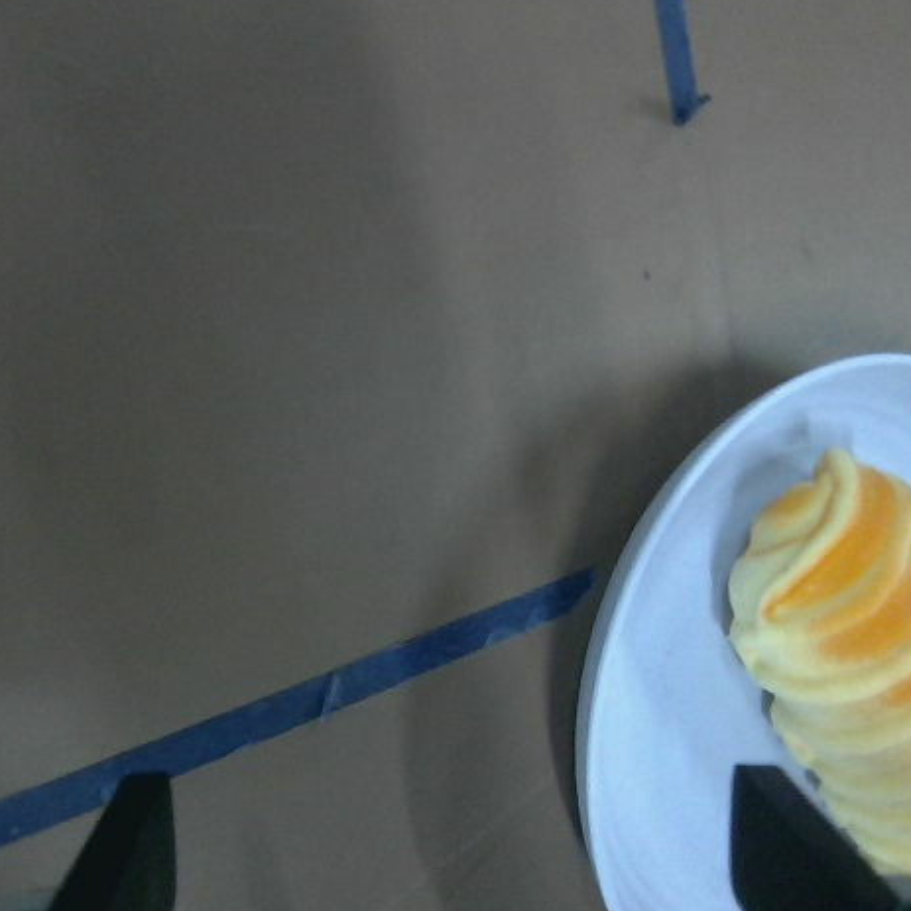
Input: In the approach direction, what's the distance between the fingertips and the plate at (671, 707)?
Output: 9.6 cm.
Input: Checking alignment with the plate: does the arm go left or right?
Output: Right.
